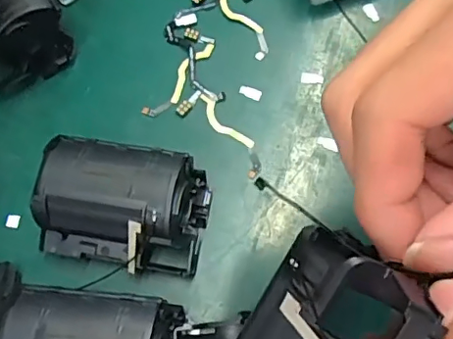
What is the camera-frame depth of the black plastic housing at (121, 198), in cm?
24.2
